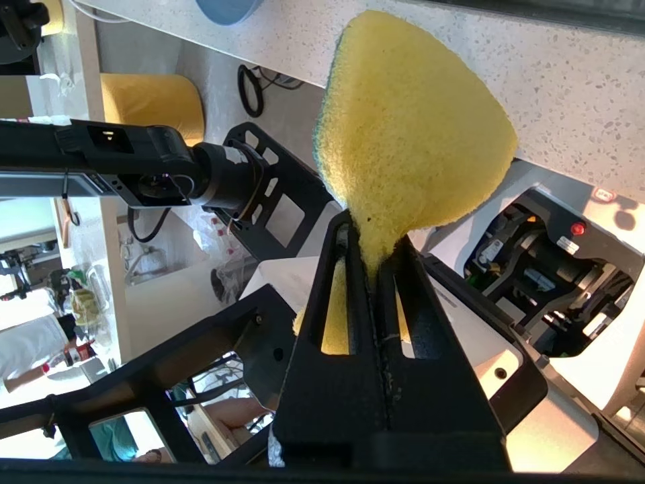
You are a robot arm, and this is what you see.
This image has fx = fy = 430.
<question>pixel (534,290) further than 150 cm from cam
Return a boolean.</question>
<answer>False</answer>
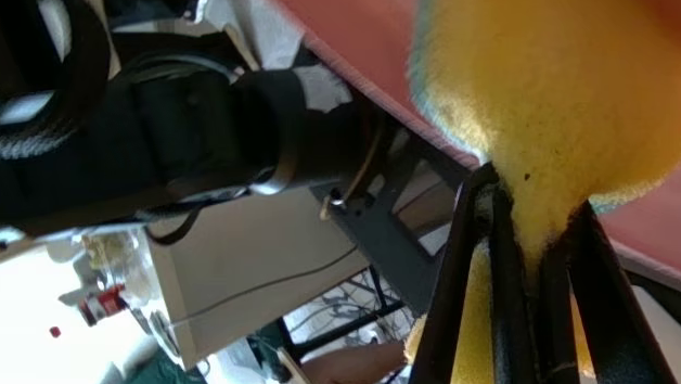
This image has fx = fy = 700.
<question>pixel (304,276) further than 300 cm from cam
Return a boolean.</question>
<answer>False</answer>
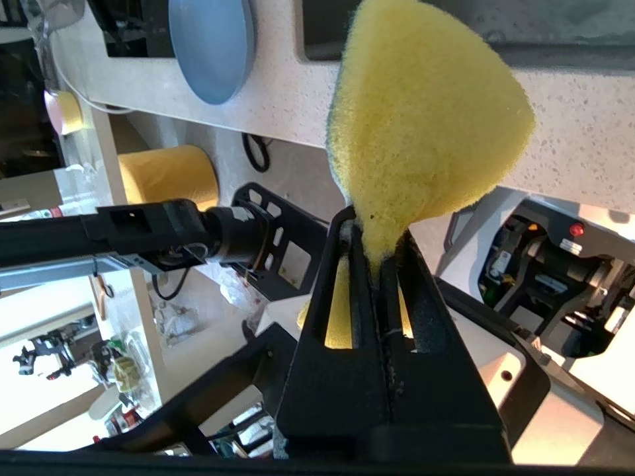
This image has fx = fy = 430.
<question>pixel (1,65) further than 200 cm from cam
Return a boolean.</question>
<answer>False</answer>
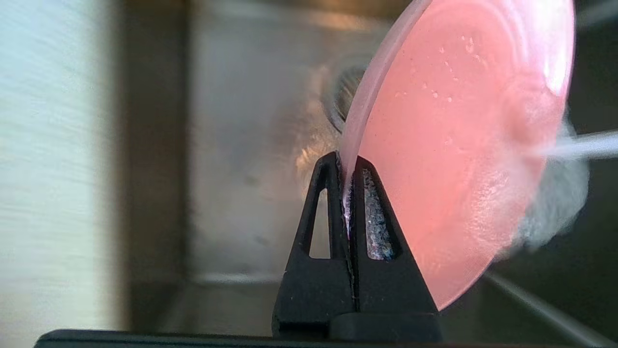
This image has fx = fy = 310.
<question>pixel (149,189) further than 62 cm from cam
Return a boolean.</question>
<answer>False</answer>
